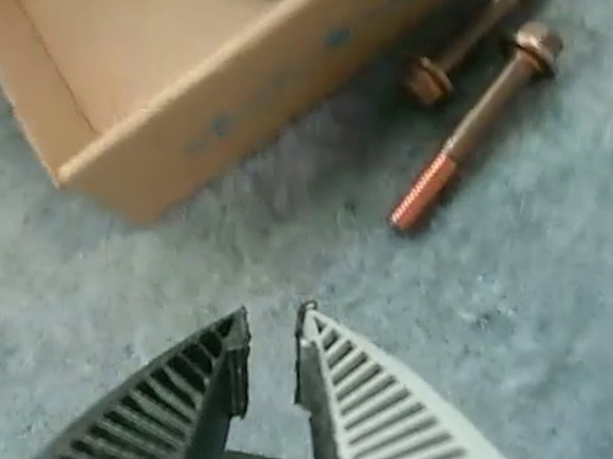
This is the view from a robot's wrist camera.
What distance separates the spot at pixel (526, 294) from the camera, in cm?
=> 19.3 centimeters.
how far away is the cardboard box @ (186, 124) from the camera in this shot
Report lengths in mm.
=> 195 millimeters.
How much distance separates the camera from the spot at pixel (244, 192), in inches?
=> 8.9 inches.
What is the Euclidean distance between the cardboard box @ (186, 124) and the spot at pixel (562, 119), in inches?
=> 4.5 inches.
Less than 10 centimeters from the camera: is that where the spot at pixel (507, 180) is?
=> Nope.
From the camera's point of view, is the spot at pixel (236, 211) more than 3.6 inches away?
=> Yep.
